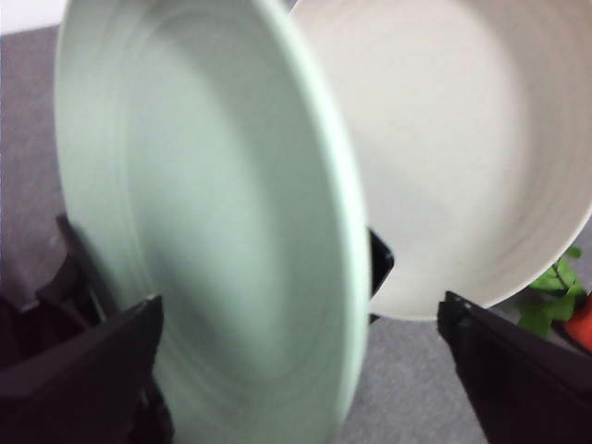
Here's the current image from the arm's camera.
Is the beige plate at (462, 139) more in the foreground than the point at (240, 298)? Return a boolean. False
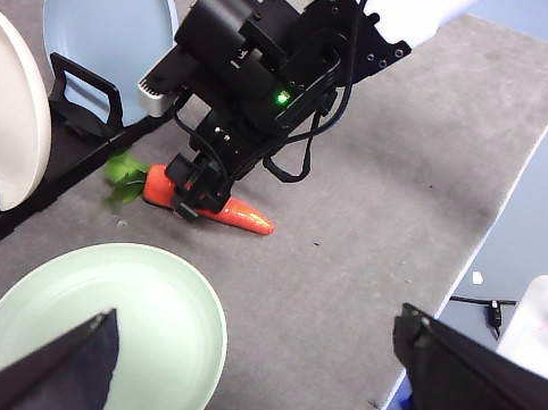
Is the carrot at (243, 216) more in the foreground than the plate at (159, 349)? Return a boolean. False
